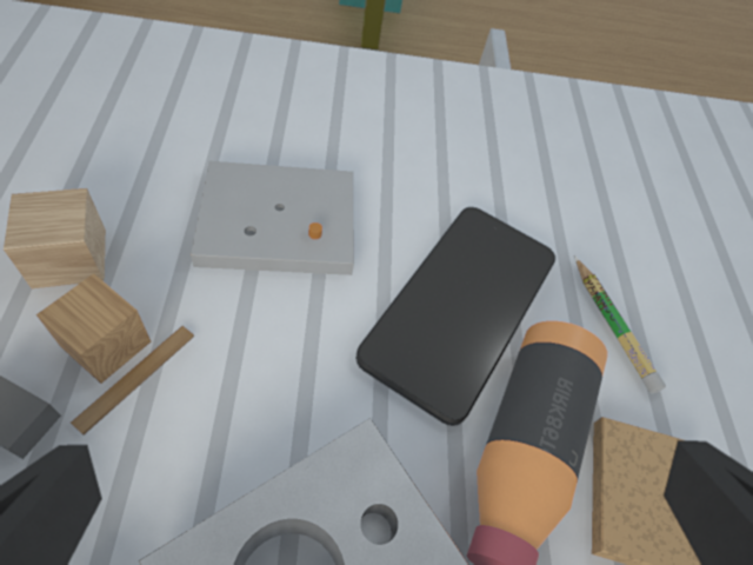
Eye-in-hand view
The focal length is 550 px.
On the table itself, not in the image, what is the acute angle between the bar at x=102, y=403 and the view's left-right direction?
53°
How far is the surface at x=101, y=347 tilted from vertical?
1°
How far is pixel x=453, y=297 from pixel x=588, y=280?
9.6 centimeters
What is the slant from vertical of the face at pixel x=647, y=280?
90°
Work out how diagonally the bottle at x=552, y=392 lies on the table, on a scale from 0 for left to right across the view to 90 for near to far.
65°
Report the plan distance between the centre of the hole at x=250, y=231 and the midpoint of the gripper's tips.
20.4 centimeters
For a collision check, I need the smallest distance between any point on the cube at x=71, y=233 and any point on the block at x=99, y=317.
2.0 centimeters
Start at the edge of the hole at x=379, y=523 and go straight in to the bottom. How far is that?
2.1 centimeters
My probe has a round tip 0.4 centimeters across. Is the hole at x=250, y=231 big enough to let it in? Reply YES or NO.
YES
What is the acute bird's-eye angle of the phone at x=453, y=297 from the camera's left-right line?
57°
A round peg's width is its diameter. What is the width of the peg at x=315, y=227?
0.9 centimeters
